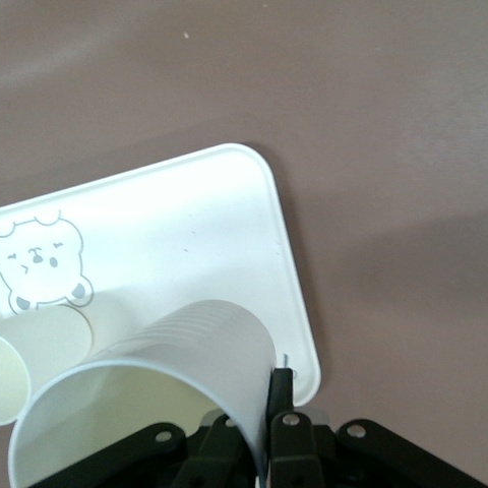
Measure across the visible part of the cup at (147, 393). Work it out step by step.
True size ≈ 7.2 cm
Edges: (36, 395), (267, 391)
Size in the image = √((267 − 36)² + (395 − 391)²) = 231 px
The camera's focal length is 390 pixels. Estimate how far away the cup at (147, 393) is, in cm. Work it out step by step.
Distance from the camera = focal length × true size ÷ size in the image = 390 × 7.2 ÷ 231 = 12.2 cm
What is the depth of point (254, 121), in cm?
30.3
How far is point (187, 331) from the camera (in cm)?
13.5
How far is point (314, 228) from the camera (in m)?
0.310
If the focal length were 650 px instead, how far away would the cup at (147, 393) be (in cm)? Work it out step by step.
Distance from the camera = focal length × true size ÷ size in the image = 650 × 7.2 ÷ 231 = 20.3 cm
